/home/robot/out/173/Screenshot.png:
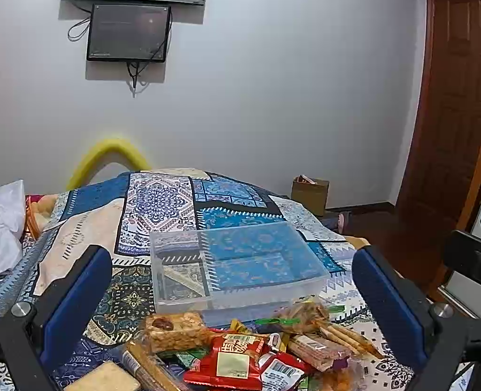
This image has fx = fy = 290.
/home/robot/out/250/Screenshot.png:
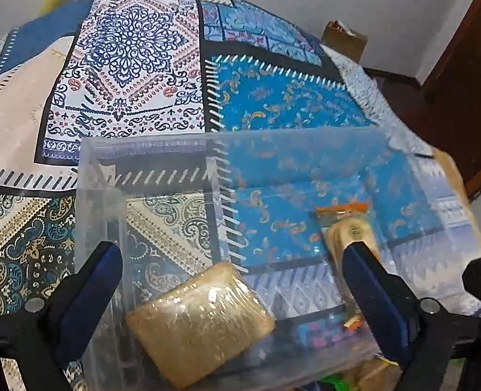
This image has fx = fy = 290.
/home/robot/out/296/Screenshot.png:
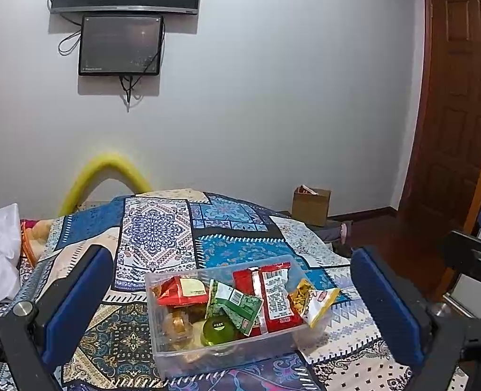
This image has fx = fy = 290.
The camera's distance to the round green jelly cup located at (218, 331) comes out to 35.3 cm.
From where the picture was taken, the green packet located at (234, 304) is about 37.4 cm away.
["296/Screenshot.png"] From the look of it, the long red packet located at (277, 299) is 39.5 cm from the camera.
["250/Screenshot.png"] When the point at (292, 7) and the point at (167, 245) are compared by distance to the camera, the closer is the point at (167, 245).
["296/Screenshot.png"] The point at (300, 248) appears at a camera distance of 69.1 cm.
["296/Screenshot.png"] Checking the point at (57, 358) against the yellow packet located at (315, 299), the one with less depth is the point at (57, 358).
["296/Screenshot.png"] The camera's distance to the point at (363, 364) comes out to 34.7 cm.
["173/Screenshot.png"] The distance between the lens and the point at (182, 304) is 34.8 cm.
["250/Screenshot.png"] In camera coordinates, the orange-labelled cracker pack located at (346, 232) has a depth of 22.4 cm.
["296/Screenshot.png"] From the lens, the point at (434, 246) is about 180.6 cm away.
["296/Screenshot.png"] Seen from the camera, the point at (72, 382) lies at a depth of 28.9 cm.
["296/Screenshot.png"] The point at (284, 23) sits 139.7 cm from the camera.
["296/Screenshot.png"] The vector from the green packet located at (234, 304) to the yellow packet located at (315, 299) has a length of 11.3 cm.
